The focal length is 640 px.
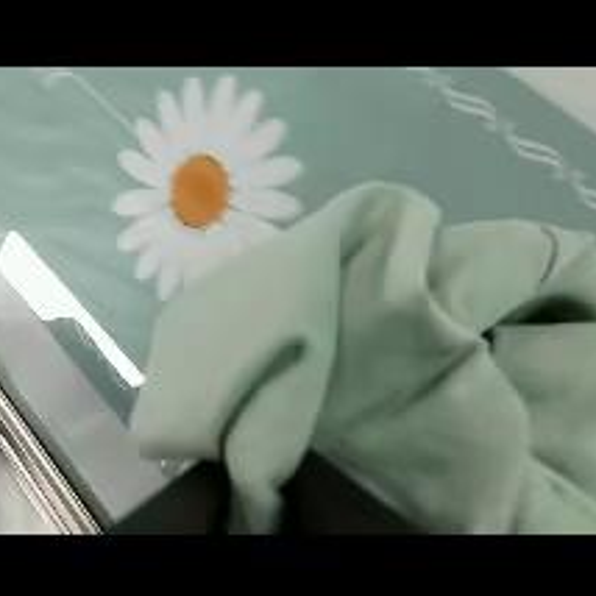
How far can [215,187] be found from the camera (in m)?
0.372

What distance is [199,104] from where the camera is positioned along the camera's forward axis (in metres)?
0.384

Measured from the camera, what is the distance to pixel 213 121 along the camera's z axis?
1.254ft

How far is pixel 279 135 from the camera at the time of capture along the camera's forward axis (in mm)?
377

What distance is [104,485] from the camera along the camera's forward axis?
0.377m

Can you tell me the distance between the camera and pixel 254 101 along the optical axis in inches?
15.06

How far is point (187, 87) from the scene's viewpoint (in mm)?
385

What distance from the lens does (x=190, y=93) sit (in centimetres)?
38.5

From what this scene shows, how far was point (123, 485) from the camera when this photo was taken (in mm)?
372
